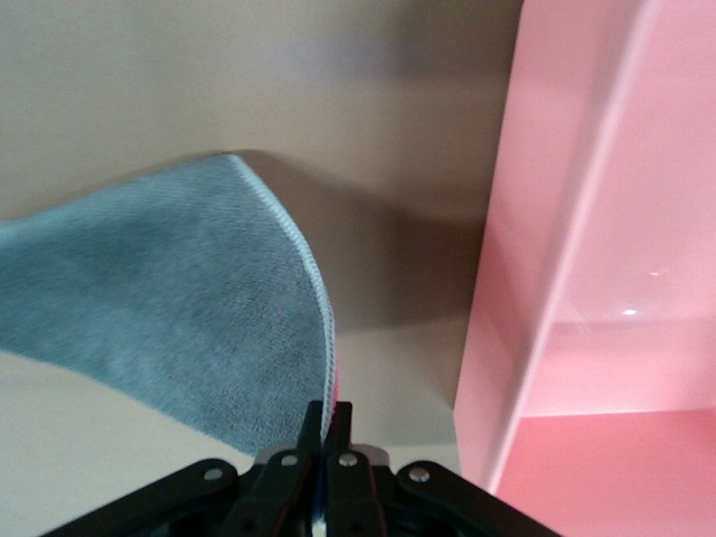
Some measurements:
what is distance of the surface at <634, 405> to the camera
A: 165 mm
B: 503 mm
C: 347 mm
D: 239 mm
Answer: C
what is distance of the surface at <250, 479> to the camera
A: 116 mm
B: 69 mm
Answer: A
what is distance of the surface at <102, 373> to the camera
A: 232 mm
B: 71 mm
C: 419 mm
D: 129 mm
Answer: A
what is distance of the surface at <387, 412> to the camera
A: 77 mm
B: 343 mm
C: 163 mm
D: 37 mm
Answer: B
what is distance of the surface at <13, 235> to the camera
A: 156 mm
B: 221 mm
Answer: B
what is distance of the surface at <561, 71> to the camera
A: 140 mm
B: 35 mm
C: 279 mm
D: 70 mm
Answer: A
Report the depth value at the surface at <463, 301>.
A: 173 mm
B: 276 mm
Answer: B
